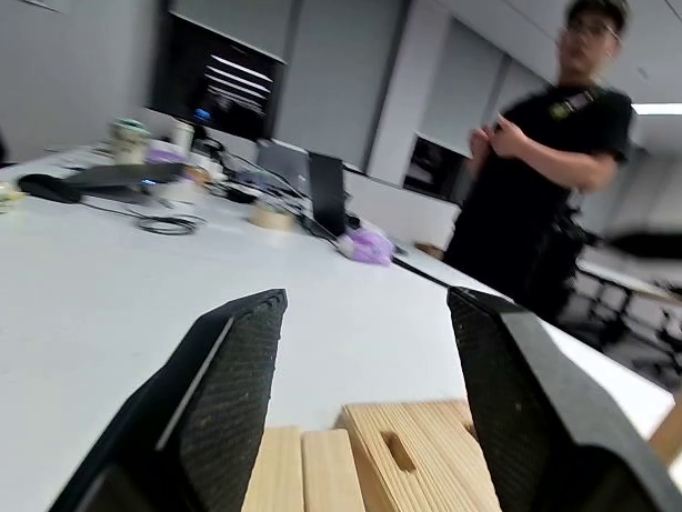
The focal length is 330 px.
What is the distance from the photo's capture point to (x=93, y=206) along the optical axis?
655 millimetres

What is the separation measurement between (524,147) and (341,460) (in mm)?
1019

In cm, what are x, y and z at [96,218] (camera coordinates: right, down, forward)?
(-41.7, -6.3, 60.4)

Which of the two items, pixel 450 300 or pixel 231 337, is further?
pixel 450 300

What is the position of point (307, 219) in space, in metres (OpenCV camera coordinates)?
(-0.116, -0.126, 1.181)

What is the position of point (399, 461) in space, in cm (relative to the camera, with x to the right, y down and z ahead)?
(4.2, 14.7, 23.2)

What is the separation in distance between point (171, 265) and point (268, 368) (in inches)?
18.36

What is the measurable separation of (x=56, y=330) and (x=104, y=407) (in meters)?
0.110

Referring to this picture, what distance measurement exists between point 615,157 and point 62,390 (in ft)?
4.140

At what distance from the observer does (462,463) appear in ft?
0.772

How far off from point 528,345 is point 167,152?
144.2cm

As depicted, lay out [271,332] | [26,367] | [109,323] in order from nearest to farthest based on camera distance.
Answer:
[271,332] < [26,367] < [109,323]

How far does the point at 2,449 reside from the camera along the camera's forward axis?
0.185m

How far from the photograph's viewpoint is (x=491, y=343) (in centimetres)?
7.0

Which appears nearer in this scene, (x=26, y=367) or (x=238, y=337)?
(x=238, y=337)

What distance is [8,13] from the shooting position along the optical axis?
1.691 metres

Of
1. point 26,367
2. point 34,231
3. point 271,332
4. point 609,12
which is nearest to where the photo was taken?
point 271,332

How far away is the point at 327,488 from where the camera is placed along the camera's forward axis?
0.194 m

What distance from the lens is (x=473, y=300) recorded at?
0.272 ft

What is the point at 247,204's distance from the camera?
115.1cm

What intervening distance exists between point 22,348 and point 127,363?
0.073 metres

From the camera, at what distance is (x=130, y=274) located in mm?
435

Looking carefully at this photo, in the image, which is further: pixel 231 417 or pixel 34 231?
pixel 34 231
